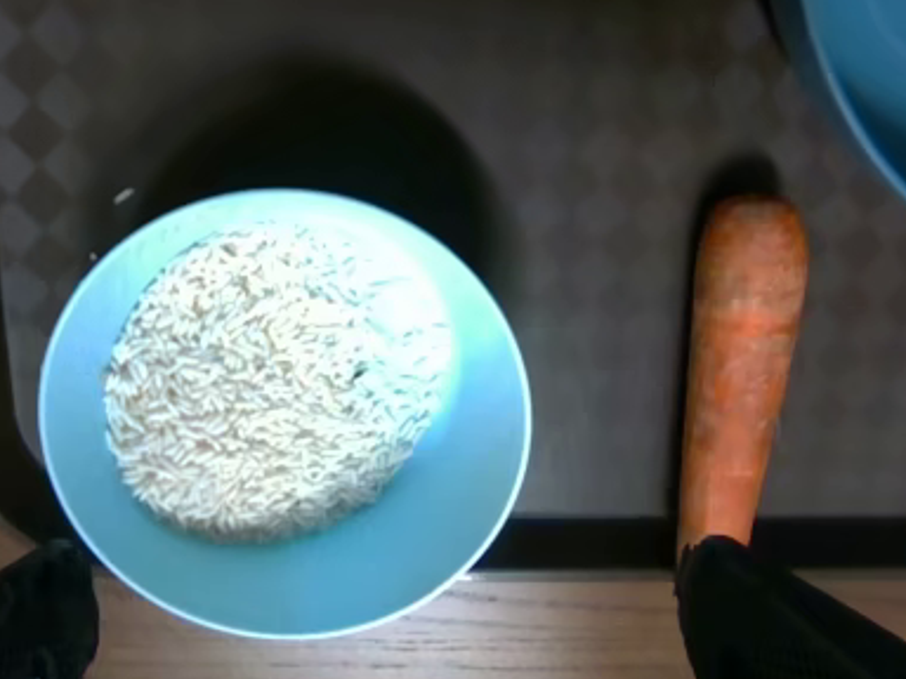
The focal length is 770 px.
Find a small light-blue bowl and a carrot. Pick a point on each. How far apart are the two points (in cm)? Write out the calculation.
Small light-blue bowl: pixel (310, 588), depth ≈ 21.3 cm
Carrot: pixel (756, 258), depth ≈ 19.9 cm
Offset across the image ≈ 14.9 cm
Depth offset = 21.3 - 19.9 = 1.4 cm
Total distance = sqrt(offset across the image^2 + depth offset^2) = sqrt(14.9^2 + 1.4^2) = 15.0 cm
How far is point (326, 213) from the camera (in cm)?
19.7
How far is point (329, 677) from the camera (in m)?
0.267
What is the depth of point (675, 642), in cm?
26.7
